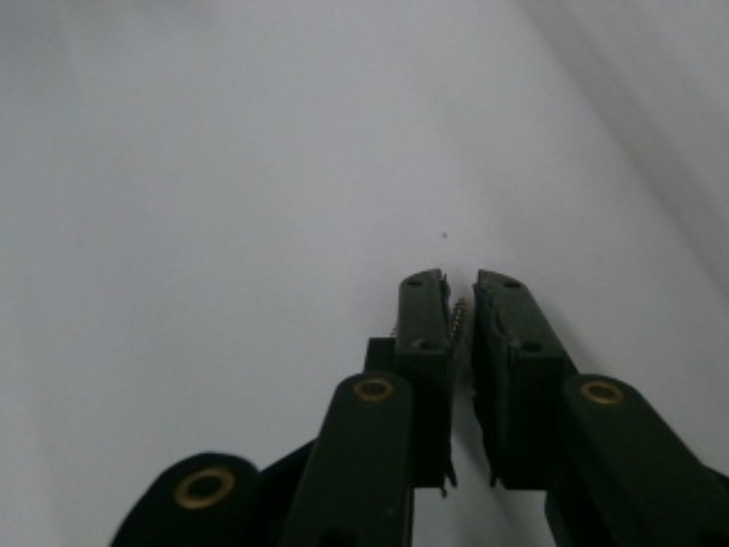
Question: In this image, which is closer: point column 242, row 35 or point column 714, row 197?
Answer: point column 714, row 197

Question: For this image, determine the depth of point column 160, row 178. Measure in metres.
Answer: approximately 0.142 meters

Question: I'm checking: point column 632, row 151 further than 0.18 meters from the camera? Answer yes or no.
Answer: no

